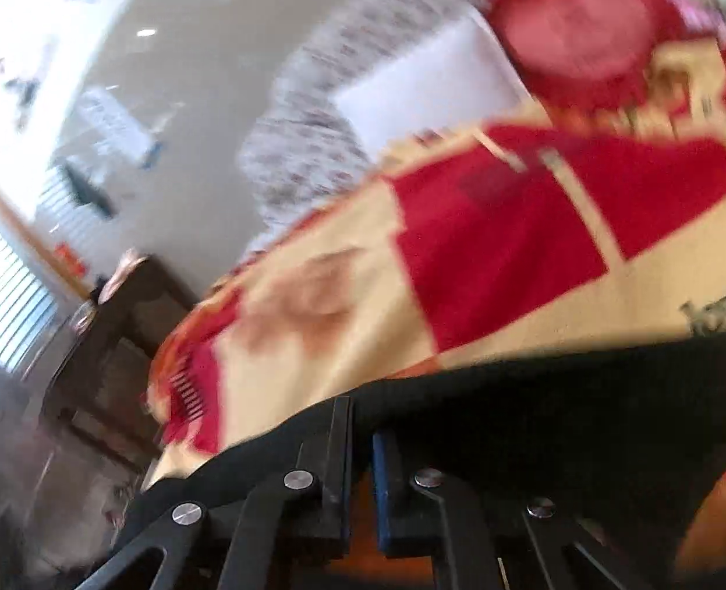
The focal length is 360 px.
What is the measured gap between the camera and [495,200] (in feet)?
0.728

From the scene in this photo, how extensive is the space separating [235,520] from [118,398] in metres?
2.456

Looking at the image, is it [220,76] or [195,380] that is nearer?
[195,380]

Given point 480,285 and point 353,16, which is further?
point 353,16

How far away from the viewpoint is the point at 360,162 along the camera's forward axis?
0.814 m

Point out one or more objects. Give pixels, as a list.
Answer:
- black pants (583, 399)

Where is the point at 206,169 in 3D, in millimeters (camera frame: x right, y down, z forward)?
(-622, -516, 1292)

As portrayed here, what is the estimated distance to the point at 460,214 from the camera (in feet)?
0.776

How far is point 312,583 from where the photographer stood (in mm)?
156

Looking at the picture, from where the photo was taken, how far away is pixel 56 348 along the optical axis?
1.633 m

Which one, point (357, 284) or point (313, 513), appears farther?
point (357, 284)

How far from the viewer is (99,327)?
1.326 m

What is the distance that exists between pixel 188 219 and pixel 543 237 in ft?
5.230

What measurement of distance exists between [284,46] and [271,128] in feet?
1.037

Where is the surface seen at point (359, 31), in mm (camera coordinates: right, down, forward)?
(-3, -647, 706)

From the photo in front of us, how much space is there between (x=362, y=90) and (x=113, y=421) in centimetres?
157.2

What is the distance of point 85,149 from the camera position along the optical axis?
1.298 m

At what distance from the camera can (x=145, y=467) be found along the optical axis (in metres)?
1.799
